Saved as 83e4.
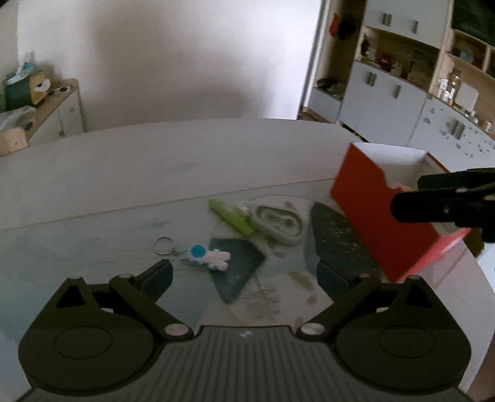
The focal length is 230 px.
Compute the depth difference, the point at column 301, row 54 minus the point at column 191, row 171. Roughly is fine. About 702 mm.
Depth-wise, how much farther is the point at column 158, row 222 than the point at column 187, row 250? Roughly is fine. About 39 mm.
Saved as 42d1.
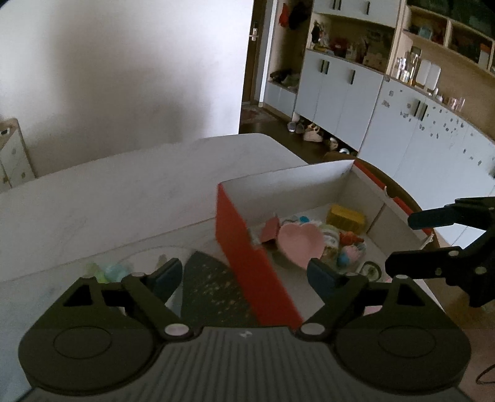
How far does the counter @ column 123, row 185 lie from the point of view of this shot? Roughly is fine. About 435 mm.
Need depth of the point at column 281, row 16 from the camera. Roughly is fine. About 2084 mm.
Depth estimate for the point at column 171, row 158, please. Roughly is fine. About 523 mm.
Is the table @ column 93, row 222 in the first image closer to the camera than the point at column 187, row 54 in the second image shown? Yes.
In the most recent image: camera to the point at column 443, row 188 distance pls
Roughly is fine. About 1269 mm.
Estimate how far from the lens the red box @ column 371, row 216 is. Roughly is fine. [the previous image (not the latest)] About 296 mm.
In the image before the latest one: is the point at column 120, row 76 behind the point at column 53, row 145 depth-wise Yes.
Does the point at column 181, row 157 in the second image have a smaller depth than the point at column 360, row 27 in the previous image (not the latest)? Yes.
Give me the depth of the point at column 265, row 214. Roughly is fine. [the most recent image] About 394 mm.
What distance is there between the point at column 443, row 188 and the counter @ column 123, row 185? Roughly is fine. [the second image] About 1932 mm.
